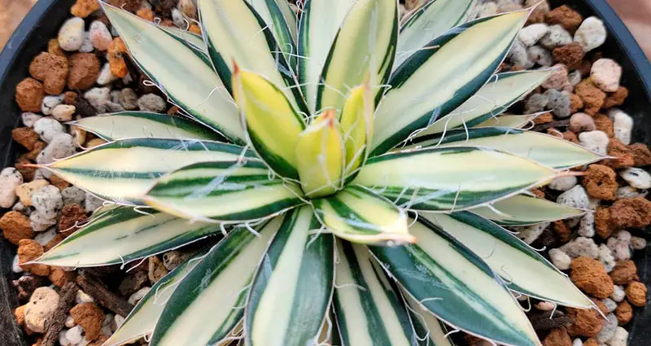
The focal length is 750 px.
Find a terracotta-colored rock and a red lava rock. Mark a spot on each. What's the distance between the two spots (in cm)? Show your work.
Terracotta-colored rock: at (591, 278), depth ~ 17.9 cm
Red lava rock: at (50, 72), depth ~ 19.7 cm
Offset in the image plane ~ 14.5 cm
Depth offset = 19.7 - 17.9 = 1.8 cm
Distance = sqrt(offset in the image plane**2 + depth offset**2) = sqrt(14.5**2 + 1.8**2) = 14.6 cm
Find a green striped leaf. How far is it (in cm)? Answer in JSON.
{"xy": [137, 164], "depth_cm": 14.6}
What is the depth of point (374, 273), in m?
0.15
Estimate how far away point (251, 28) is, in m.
0.15
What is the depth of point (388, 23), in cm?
14.1
